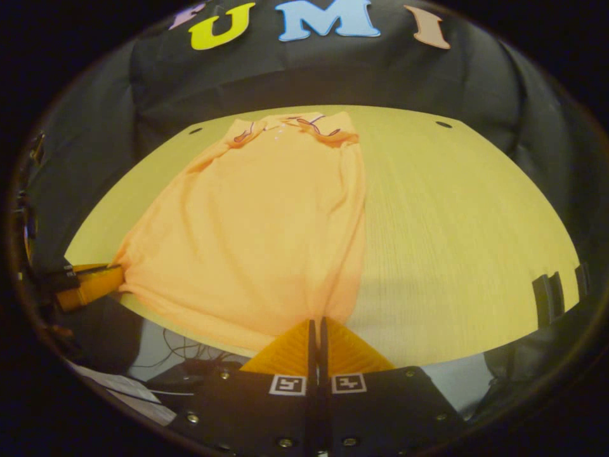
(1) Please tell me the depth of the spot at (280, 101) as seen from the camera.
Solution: approximately 23.5 inches
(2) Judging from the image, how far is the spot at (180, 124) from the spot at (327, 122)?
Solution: approximately 29.1 inches
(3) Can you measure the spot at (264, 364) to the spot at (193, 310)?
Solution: approximately 4.4 inches
